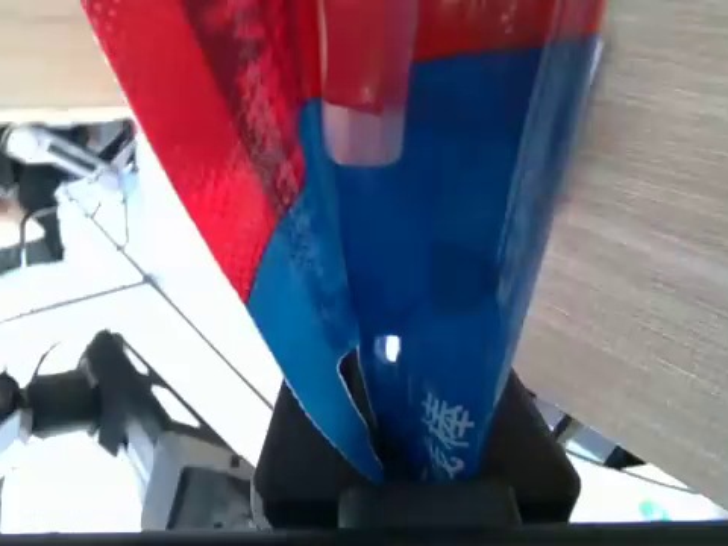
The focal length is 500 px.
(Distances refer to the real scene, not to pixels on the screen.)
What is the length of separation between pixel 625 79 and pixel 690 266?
3.82 inches

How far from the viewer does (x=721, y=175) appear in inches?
9.20

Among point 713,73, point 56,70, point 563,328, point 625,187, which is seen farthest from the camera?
point 56,70

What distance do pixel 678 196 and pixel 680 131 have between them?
0.101 ft

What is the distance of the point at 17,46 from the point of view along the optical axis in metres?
0.62

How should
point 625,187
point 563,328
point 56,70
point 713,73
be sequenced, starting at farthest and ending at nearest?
point 56,70, point 563,328, point 625,187, point 713,73

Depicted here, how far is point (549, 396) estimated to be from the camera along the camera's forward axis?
12.94 inches

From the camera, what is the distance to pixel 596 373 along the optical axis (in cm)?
30.2

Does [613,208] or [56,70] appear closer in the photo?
[613,208]

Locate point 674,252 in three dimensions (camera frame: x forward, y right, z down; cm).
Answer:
(25.6, 15.4, -1.0)

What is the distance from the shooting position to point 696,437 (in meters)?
0.27

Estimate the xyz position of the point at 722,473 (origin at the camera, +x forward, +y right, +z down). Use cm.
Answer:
(26.8, 18.6, 10.4)

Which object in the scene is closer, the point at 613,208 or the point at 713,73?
the point at 713,73

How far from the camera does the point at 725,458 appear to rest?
0.27 metres

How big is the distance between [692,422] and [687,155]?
13.9 cm

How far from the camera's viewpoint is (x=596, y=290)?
28.9 centimetres

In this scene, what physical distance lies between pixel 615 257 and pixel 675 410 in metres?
0.09

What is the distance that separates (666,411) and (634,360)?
3.1 centimetres

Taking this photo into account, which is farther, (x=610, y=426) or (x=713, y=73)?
(x=610, y=426)

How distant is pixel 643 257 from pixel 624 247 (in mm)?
10

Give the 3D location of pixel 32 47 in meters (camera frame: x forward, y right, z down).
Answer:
(0.633, -0.442, -0.302)

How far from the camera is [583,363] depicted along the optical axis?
12.04 inches

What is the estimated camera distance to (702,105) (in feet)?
0.76
